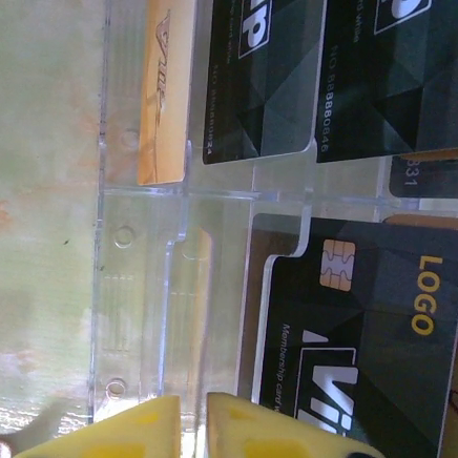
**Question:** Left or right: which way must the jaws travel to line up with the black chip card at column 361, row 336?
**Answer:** Right

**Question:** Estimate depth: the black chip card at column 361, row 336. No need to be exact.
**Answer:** 3 in

